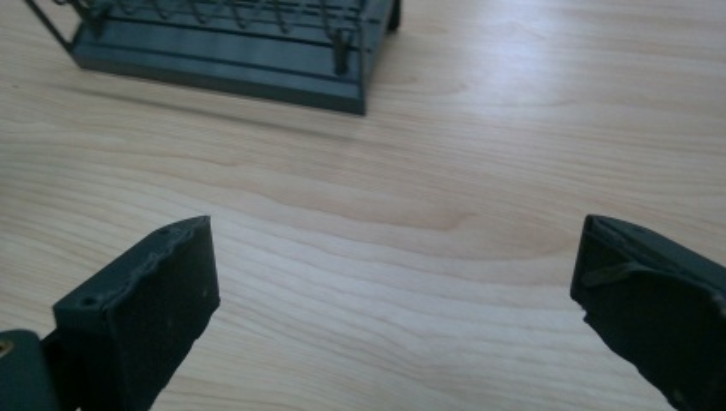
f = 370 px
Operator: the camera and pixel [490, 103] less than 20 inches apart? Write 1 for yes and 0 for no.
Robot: 1
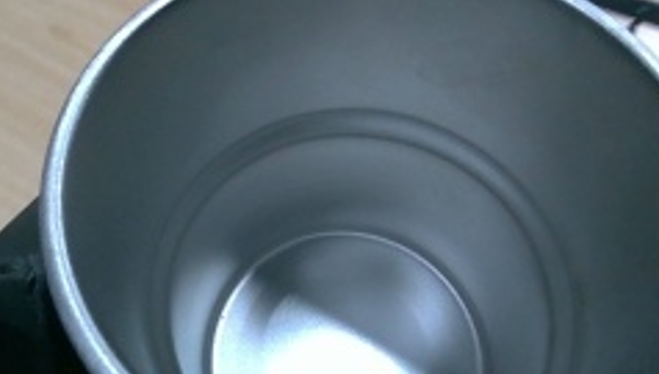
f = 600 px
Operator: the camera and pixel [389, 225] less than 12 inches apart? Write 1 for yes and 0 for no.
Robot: 1
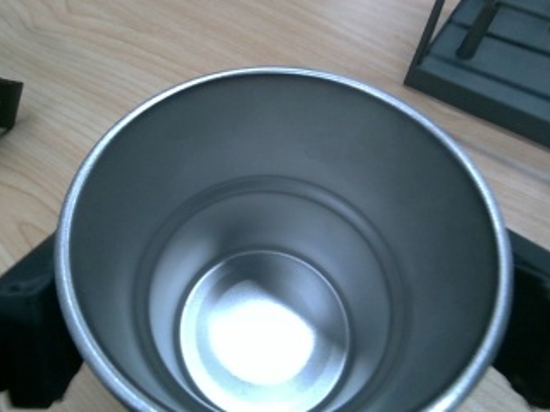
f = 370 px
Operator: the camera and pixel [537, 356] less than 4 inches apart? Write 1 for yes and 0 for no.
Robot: 1
